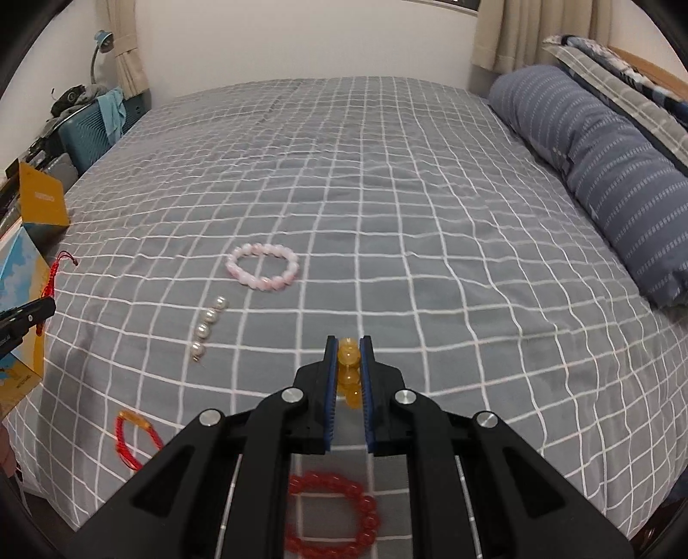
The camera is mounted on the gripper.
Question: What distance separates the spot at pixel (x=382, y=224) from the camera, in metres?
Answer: about 0.315m

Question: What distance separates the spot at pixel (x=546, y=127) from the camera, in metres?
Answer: about 0.460m

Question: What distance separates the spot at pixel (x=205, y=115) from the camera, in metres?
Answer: about 0.672m

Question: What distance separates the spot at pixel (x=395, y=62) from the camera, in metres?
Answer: about 0.765m

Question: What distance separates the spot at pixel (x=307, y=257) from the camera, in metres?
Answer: about 0.270m

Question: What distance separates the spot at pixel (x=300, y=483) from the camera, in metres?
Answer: about 0.137m

